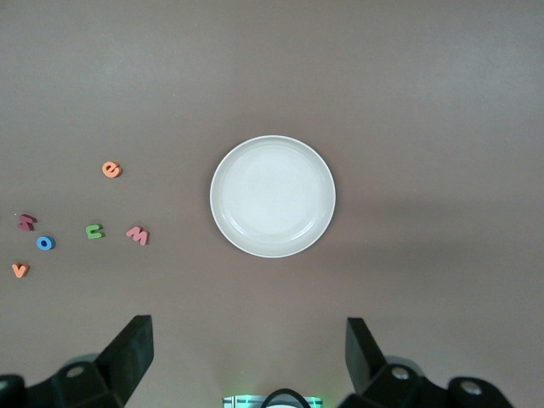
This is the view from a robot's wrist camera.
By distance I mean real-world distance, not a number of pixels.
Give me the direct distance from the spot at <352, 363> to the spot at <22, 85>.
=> Close to 61.5 cm.
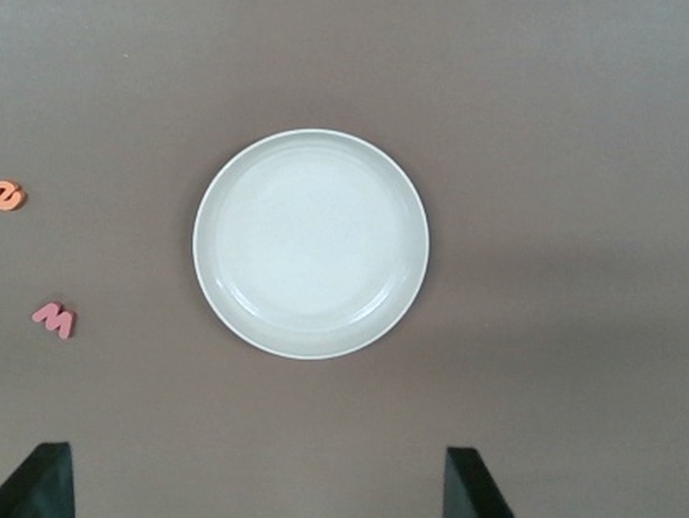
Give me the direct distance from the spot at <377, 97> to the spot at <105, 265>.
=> Close to 28.0 cm.
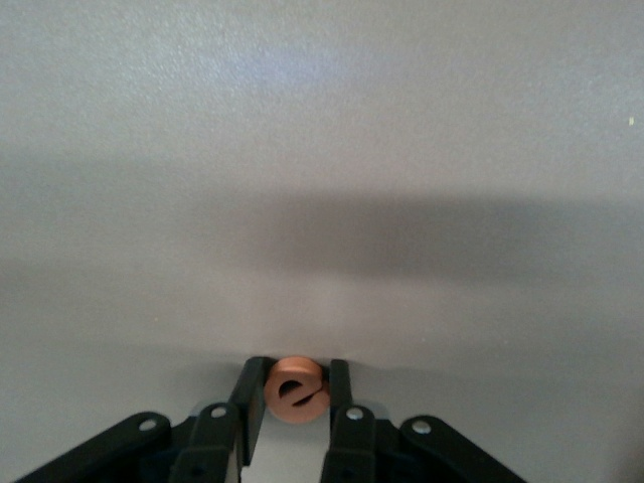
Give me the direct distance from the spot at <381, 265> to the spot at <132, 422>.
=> Close to 9.5 cm.
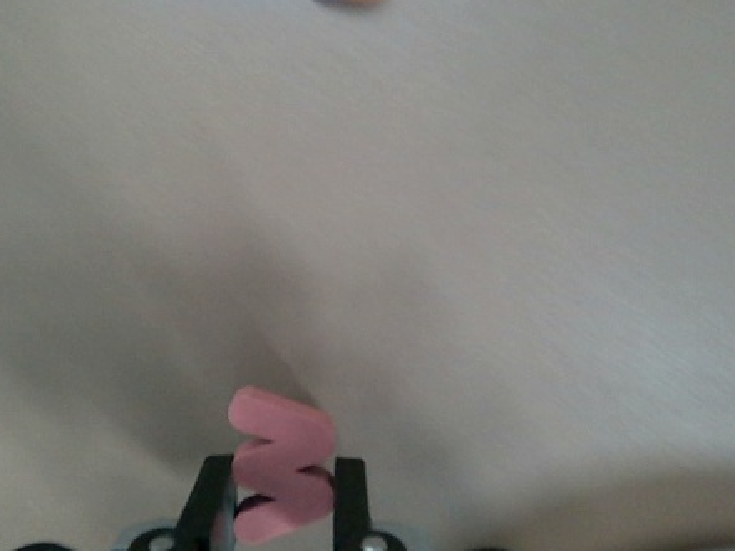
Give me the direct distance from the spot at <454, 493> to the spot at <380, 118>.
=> Close to 10.2 cm.
